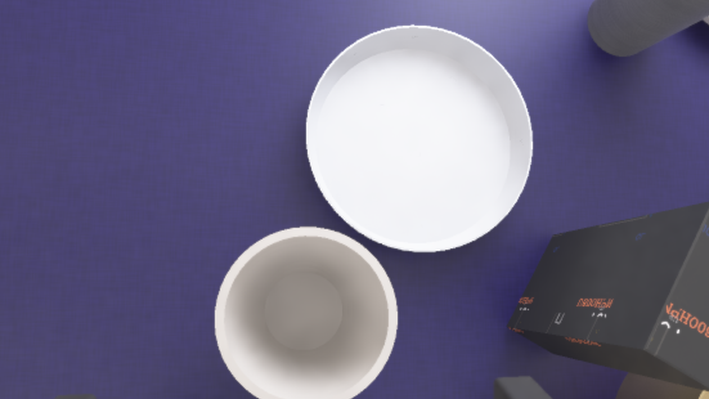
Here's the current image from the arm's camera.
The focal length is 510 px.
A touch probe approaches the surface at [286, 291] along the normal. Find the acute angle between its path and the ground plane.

Approximately 90°.

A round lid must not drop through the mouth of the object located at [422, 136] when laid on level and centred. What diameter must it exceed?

Approximately 6 inches.

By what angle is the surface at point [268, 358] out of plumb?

Approximately 12°.

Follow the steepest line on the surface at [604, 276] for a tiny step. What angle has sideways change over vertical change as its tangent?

Approximately 0°.

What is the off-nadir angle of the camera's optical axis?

Approximately 12°.

